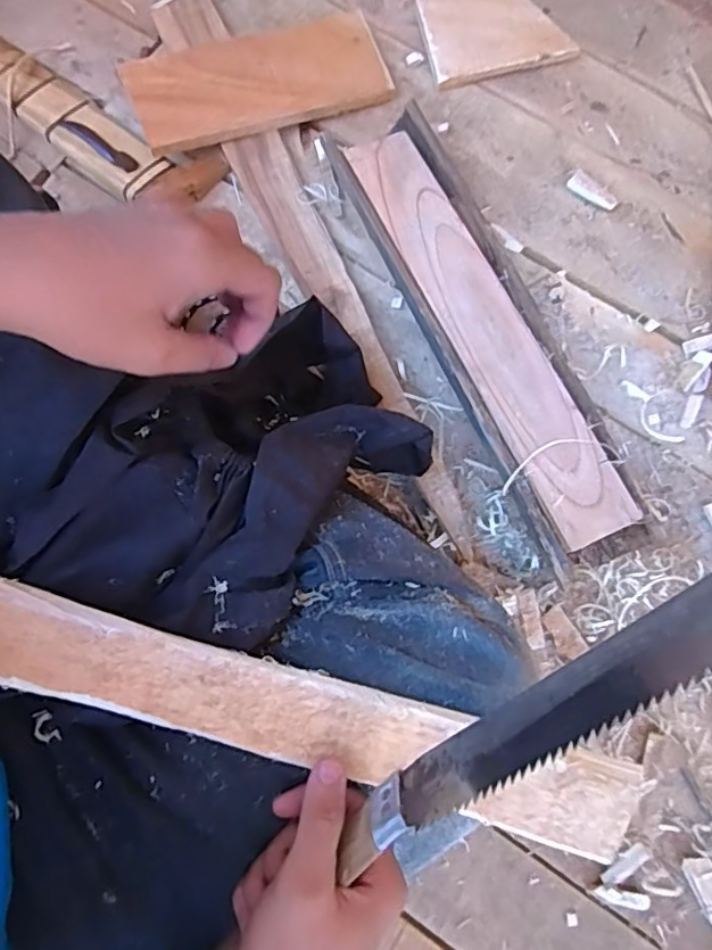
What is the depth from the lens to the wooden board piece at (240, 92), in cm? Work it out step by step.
Edges: (133, 111), (379, 50)
Actual size parallel to the image plane ≈ 23.8 cm
Size in pixels = √((379 - 133)² + (111 - 50)²) = 253 px
Focal length ≈ 630 px
Depth = focal length × actual size / size in pixels = 630 × 23.8 / 253 = 59.3 cm
